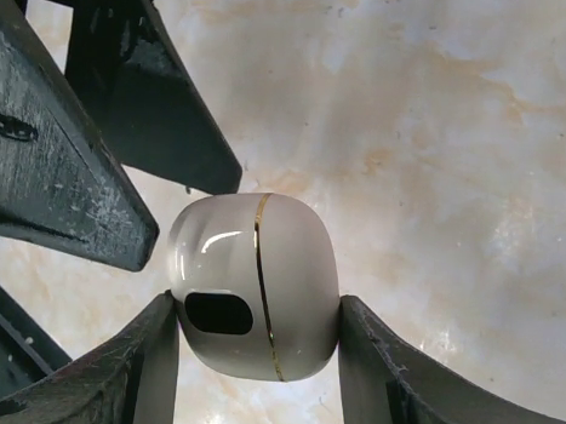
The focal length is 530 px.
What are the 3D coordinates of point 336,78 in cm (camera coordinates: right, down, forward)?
(2.5, -6.3, 25.2)

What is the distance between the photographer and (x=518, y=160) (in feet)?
0.685

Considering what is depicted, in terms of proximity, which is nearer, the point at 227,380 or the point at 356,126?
the point at 356,126

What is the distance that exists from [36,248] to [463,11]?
318 mm

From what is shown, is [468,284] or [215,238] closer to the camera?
[215,238]

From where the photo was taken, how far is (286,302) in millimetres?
123

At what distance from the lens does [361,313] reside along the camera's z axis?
12.6 cm

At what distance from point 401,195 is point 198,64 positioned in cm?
14.2

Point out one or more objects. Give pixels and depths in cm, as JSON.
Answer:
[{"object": "charging case", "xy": [255, 287], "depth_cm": 12.3}]

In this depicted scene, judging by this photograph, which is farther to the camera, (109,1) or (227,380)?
(227,380)

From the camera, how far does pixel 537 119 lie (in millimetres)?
206

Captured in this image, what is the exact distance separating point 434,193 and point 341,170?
0.151 feet

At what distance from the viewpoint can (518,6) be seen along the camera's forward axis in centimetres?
21.1

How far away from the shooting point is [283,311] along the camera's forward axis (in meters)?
0.123

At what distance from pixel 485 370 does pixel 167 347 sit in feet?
0.502

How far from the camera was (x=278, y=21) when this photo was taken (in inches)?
10.68

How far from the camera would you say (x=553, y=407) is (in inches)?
7.82

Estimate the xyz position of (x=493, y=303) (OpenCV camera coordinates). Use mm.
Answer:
(86, 37, 212)
